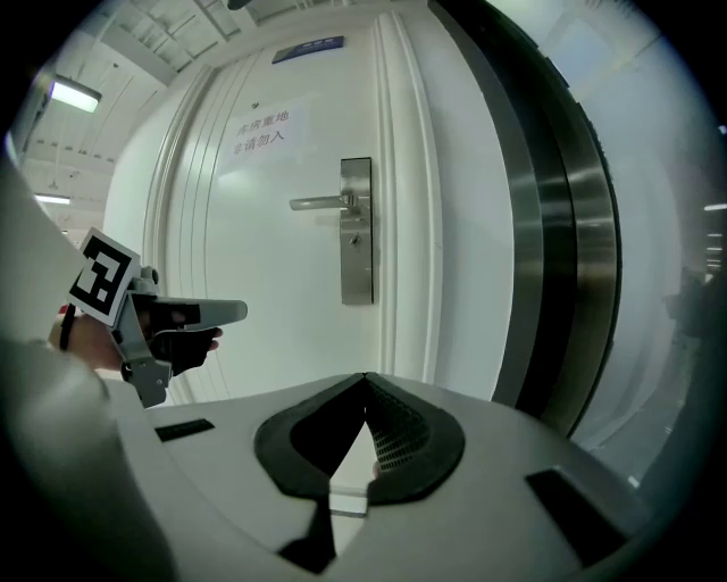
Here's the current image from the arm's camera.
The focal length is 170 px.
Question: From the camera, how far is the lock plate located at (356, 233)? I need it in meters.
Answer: Depth: 0.352 m.

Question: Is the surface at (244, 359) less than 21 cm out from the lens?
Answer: no

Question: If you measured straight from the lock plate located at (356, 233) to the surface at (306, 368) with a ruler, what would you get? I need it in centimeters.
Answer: Around 34.8 cm.

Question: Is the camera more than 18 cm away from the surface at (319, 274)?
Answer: yes

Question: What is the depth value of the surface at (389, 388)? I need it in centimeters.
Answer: Estimated at 9.2 cm.

